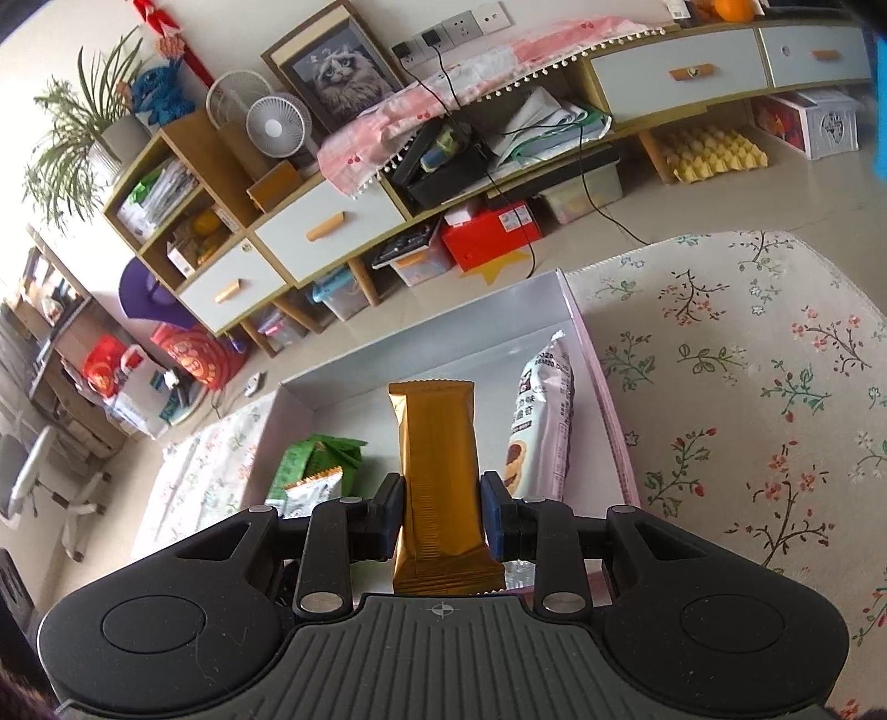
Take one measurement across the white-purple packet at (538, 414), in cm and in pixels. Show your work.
True size ≈ 3.1 cm
Opposite edges: (514, 410), (571, 420)
Apparent size = √((571 - 514)² + (420 - 410)²) = 58 px
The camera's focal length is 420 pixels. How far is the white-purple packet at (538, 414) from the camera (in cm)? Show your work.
Distance = focal length × true size / apparent size = 420 × 3.1 / 58 = 22.4 cm
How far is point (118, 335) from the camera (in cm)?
149.4
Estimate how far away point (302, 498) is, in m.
0.21
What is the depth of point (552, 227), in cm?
96.3
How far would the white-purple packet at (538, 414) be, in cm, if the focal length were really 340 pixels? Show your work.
Distance = focal length × true size / apparent size = 340 × 3.1 / 58 = 18.2 cm
